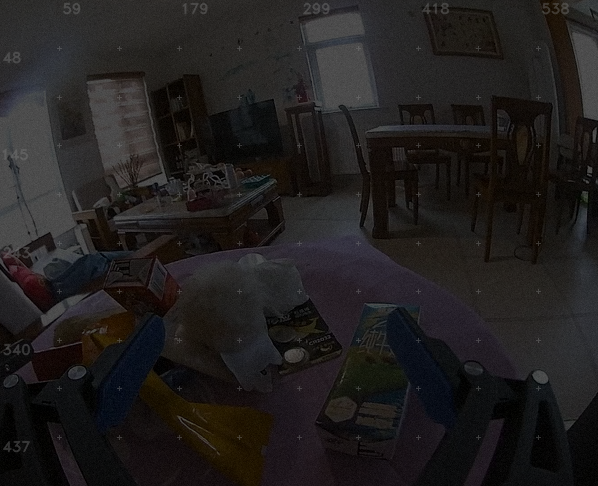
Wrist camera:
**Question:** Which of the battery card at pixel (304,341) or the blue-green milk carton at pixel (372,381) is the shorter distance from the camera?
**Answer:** blue-green milk carton

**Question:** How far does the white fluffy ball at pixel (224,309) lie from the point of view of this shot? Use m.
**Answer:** 0.20

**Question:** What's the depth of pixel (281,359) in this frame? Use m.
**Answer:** 0.22

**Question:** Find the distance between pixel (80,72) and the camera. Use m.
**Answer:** 2.27

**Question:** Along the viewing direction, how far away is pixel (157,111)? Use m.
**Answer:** 3.62

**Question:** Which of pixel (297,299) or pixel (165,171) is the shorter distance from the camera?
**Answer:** pixel (297,299)

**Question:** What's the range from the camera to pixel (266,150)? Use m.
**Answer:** 3.39

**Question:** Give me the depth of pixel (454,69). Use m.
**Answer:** 2.30

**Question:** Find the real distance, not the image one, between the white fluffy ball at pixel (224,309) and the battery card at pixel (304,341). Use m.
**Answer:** 0.08

